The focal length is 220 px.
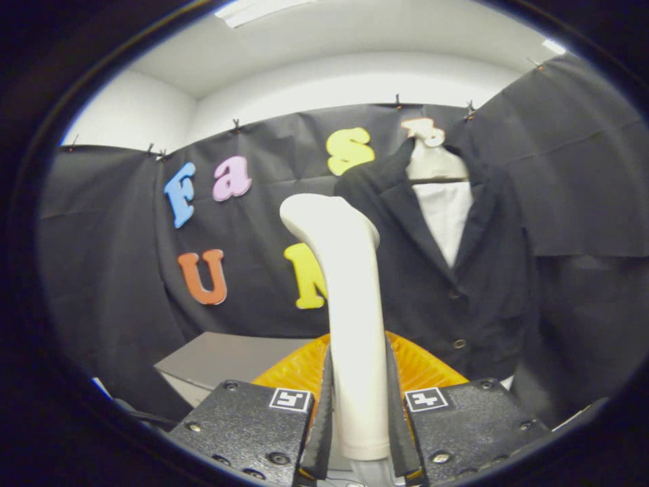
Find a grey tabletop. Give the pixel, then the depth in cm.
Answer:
(215, 358), 46.5 cm

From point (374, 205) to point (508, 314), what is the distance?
362 mm

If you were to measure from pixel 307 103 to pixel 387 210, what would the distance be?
0.91 metres

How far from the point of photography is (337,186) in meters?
0.42

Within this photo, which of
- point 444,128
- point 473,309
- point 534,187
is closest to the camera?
point 473,309

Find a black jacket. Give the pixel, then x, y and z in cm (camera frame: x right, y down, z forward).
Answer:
[459, 270], at (22.4, 5.3, 31.3)

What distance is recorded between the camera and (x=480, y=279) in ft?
1.02

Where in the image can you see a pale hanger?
[428,159]

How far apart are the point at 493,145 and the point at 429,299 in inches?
31.21

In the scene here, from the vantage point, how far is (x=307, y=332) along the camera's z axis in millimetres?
895

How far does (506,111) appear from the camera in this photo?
0.43 metres

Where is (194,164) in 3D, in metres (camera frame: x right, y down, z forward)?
(-0.738, -0.487, 0.952)

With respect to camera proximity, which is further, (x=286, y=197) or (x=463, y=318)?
(x=286, y=197)

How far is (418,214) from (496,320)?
28.3 cm

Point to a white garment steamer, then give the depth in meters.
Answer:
[347,297], 0.111 meters

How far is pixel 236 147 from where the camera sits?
91.3cm

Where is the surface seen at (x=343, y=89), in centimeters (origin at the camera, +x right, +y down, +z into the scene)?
(4.3, -90.1, 83.6)

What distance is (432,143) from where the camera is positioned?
1.219 ft

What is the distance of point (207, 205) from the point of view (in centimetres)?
94.0

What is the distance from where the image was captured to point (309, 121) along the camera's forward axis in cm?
86.0
